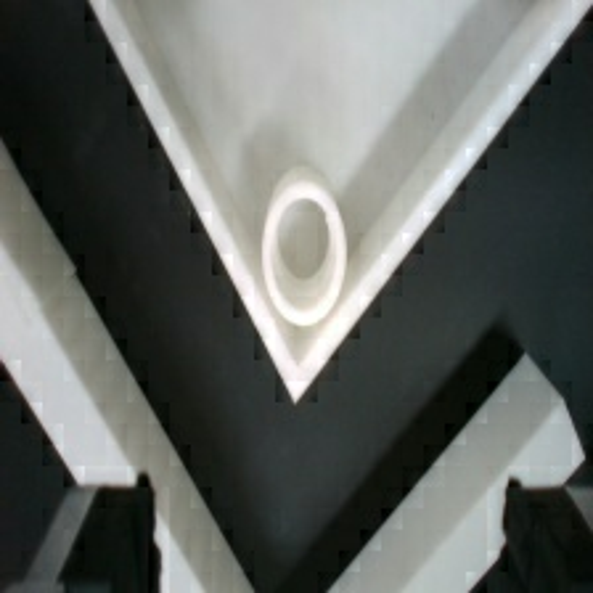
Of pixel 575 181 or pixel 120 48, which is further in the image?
pixel 575 181

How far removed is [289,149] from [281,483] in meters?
0.09

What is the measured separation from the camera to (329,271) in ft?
0.54

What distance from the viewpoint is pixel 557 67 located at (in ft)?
0.59

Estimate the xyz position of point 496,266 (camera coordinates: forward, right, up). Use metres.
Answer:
(0.194, 0.090, 0.007)

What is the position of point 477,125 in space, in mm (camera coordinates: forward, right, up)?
(151, 64, 34)

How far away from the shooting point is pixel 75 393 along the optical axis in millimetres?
166

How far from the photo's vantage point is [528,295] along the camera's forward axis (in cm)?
19.7

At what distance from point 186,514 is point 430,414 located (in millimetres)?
118

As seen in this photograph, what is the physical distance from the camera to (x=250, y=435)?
0.20m

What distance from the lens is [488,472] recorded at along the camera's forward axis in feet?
0.60

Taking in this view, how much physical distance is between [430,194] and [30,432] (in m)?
0.19

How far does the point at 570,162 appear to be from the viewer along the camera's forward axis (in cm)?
18.8

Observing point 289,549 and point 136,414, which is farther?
point 289,549

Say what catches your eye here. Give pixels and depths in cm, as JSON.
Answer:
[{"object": "large flat white panel", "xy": [398, 107], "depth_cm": 17.8}]

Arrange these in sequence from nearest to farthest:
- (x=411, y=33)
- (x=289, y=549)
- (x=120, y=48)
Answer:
1. (x=120, y=48)
2. (x=411, y=33)
3. (x=289, y=549)

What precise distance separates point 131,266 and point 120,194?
0.02 m

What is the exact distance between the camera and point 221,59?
0.565ft
